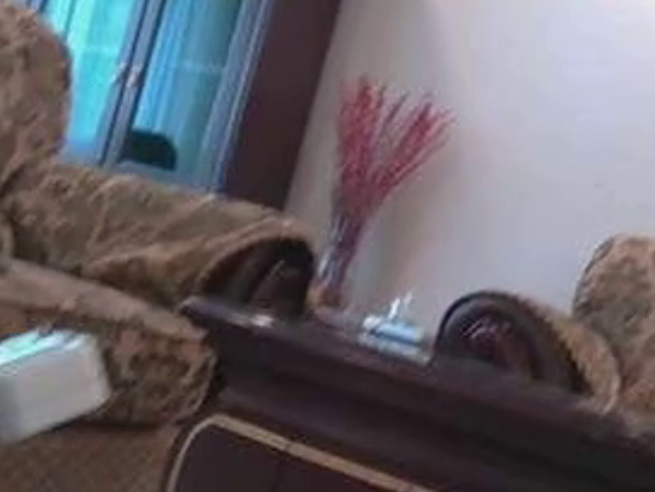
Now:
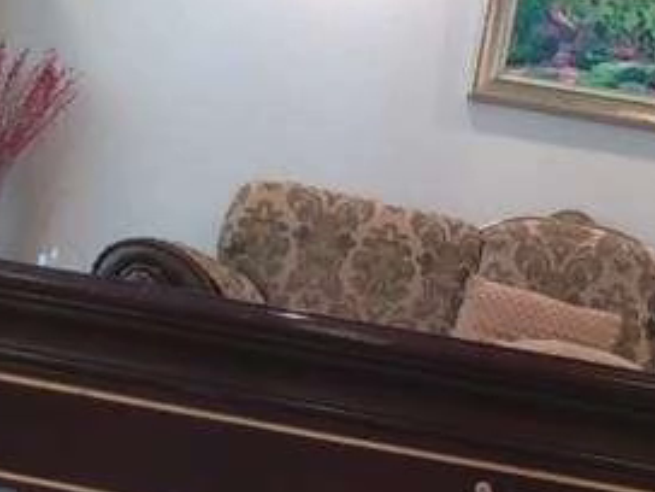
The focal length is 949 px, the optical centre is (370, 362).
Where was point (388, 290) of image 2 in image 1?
out of view
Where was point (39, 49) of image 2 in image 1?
[418, 94]
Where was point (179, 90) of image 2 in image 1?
[550, 137]
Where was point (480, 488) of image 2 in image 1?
out of view
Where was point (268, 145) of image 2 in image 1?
[638, 198]
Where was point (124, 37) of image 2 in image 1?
[500, 83]
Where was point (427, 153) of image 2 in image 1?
out of view
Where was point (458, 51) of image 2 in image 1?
out of view
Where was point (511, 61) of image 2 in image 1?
out of view
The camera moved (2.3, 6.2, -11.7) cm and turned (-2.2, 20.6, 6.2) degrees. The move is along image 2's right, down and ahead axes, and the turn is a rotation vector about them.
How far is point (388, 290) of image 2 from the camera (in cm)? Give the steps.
Same point in image 1: out of view, so can't triangulate
Estimated depth ≈ 270.7 cm
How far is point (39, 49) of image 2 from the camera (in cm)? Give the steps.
Same point in image 1: (418, 94)
Lens distortion: small
Corrected for the turn = (418, 94) rotated by (2.2, -20.6, -6.2) degrees = (32, 54)
Shift in x = 32 − 39 = -7 px, too small to triangulate
Estimated depth ≈ 311.7 cm
